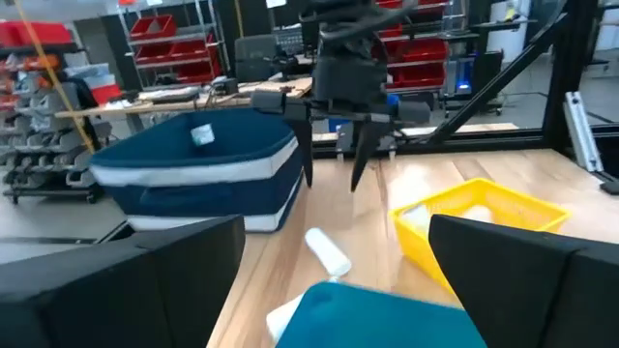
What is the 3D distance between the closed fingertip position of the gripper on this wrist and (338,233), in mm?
324

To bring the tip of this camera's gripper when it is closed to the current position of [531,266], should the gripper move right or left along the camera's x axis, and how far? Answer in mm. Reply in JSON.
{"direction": "right", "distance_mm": 34}

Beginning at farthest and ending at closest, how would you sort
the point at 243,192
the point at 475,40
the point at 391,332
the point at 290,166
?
the point at 475,40 → the point at 290,166 → the point at 243,192 → the point at 391,332

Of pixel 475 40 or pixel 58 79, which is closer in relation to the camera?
pixel 58 79

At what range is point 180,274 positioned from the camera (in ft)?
0.229

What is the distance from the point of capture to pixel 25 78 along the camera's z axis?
2159 millimetres

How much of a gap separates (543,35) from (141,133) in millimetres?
709

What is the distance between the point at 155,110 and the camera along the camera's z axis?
193.7cm

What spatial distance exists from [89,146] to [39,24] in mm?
840

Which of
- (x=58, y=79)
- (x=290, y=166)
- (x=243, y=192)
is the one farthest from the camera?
(x=58, y=79)

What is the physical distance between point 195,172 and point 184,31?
167.36 inches

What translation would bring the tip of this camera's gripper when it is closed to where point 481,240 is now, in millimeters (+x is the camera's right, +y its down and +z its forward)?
(32, -3, -32)

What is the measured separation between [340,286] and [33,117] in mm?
2903

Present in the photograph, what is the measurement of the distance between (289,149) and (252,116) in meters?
0.242

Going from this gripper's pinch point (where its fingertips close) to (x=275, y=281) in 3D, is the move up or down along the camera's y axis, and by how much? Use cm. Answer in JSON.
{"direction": "down", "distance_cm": 10.1}

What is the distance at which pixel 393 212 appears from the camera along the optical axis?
1.153ft

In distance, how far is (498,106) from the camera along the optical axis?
11.590 feet

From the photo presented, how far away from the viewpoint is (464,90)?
3565 mm

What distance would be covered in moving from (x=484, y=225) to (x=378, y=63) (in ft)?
0.677

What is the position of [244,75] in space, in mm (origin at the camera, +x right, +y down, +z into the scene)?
(-569, -847, 2623)

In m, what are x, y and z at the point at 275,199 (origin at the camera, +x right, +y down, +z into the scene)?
(-0.049, 0.030, 0.414)

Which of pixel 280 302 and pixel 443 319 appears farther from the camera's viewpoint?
pixel 280 302

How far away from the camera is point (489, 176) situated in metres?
0.527

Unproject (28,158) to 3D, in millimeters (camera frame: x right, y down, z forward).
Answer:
(-2232, -147, 2439)

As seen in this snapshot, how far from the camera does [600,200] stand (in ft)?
1.404

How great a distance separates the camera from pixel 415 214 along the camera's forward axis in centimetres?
34.5

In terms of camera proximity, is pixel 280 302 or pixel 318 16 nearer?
pixel 318 16
